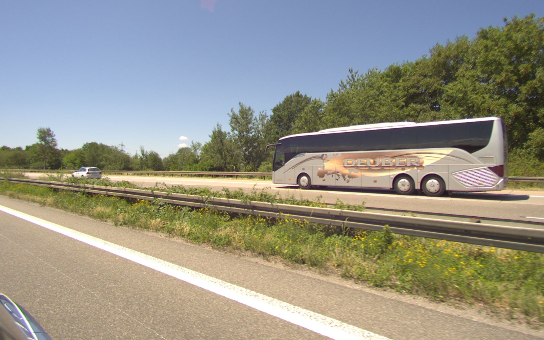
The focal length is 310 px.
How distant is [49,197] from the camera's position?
1470cm

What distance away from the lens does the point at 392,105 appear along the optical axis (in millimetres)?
29511

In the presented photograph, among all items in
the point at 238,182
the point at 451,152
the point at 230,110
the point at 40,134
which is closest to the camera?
the point at 451,152

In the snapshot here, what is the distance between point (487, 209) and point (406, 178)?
16.3 feet

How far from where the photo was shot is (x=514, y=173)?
41.9ft

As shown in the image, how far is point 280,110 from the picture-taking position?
66168 millimetres

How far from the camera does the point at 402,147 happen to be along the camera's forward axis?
15.8 metres

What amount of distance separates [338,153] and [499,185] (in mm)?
7667

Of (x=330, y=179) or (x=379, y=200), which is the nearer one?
(x=379, y=200)

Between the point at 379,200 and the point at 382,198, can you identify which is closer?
the point at 379,200

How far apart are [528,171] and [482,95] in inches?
577

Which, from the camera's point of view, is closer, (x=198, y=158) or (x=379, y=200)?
(x=379, y=200)

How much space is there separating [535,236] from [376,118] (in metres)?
26.1

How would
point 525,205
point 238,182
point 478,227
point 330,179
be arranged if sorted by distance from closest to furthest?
point 478,227 < point 525,205 < point 330,179 < point 238,182

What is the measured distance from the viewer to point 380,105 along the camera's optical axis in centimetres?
3073

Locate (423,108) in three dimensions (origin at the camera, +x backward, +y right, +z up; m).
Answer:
(-29.96, 14.53, 5.72)

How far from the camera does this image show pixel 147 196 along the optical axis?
9.67 m

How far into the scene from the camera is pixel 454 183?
46.8 feet

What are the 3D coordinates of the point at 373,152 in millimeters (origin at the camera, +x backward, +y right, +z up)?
(-16629, 5389, 905)

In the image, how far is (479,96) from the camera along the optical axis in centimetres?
2440

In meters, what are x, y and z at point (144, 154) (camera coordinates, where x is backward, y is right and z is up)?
(-56.05, -22.58, 2.63)

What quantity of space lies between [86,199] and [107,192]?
1.35 m

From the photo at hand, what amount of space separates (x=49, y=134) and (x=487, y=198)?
308 ft
